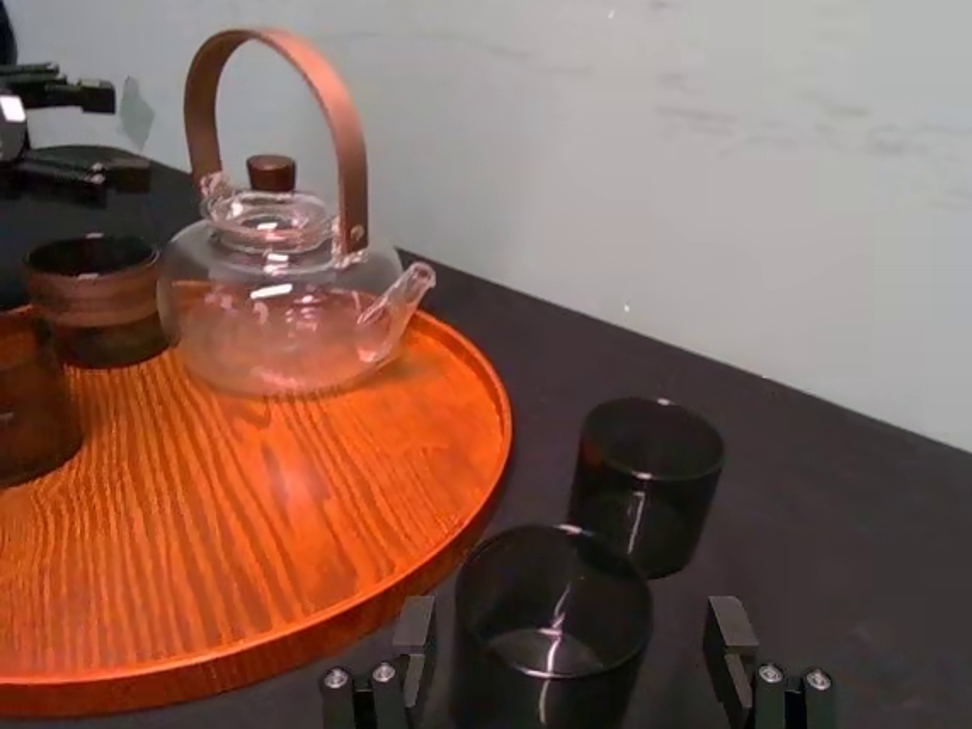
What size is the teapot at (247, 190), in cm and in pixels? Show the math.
Real size ≈ 19.1 cm
Opposite edges: (190, 70), (341, 389)
Apparent size = √((341 − 190)² + (389 − 70)²) = 353 px
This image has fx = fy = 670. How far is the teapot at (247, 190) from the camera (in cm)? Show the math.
Depth = focal length × real size / apparent size = 670 × 19.1 / 353 = 36.3 cm
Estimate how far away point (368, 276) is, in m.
0.38
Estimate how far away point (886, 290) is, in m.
0.43
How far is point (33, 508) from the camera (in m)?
0.30
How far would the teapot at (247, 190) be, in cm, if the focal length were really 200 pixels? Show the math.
Depth = focal length × real size / apparent size = 200 × 19.1 / 353 = 10.8 cm
